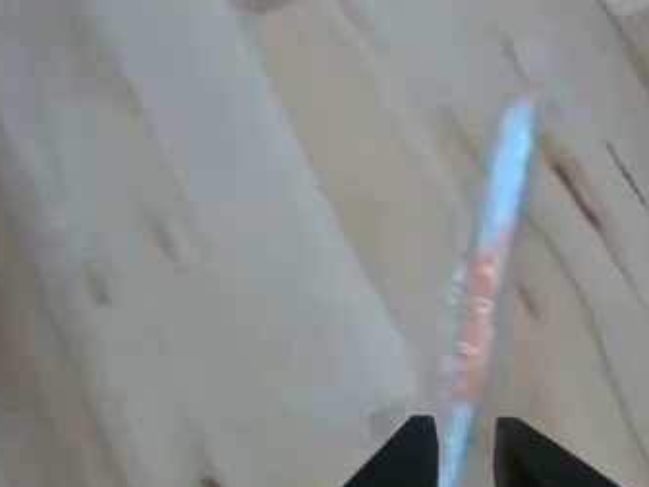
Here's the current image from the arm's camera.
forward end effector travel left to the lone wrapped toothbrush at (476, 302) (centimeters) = 10.6
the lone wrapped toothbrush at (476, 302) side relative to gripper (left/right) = right
